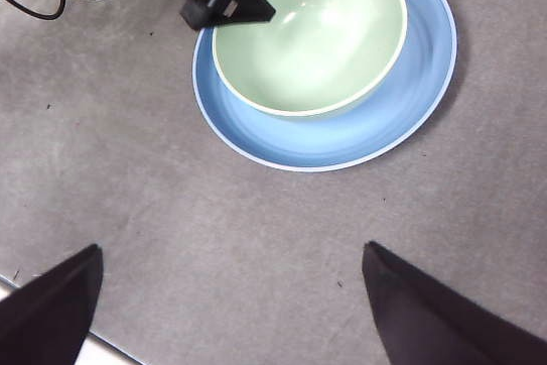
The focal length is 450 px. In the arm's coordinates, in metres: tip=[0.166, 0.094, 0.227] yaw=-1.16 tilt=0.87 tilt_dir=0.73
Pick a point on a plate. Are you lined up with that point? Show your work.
Plate: pixel (345, 135)
Spot straight below the gripper: (338, 321)
Offset right in the image ≈ 0.019 m
Offset up in the image ≈ 0.130 m
Image right, in the arm's axes = (cos(yaw), sin(yaw)) = (cos(-1.16), sin(-1.16)) = (0.399, -0.917)
Image up, in the arm's axes = (-sin(yaw), cos(yaw)) = (0.917, 0.399)
Move = offset right × image right + offset up × image up = 0.019 × (0.399, -0.917) + 0.130 × (0.917, 0.399) = (0.127, 0.034) m
Goal = tip + move = (0.166, 0.094) + (0.127, 0.034) = (0.293, 0.128) m
Length of the move = √(0.127² + 0.034²) = 0.131 m
Lined up (within 0.02 m)? 0.131 ≥ 0.02, so no
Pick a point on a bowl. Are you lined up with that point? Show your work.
Bowl: pixel (309, 29)
Spot straight below the gripper: (338, 321)
Offset right in the image ≈ -0.001 m
Offset up in the image ≈ 0.231 m
Image right, in the arm's axes = (cos(yaw), sin(yaw)) = (cos(-1.16), sin(-1.16)) = (0.399, -0.917)
Image up, in the arm's axes = (-sin(yaw), cos(yaw)) = (0.917, 0.399)
Move = offset right × image right + offset up × image up = -0.001 × (0.399, -0.917) + 0.231 × (0.917, 0.399) = (0.211, 0.093) m
Goal = tip + move = (0.166, 0.094) + (0.211, 0.093) = (0.377, 0.187) m
Length of the move = √(0.211² + 0.093²) = 0.231 m
Lined up (within 0.02 m)? 0.231 ≥ 0.02, so no
